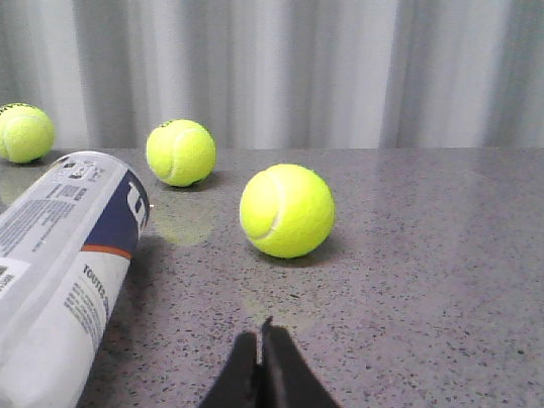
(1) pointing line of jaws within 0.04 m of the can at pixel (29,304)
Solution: Nope
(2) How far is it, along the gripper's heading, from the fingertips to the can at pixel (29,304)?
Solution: The can at pixel (29,304) is 6.4 cm ahead.
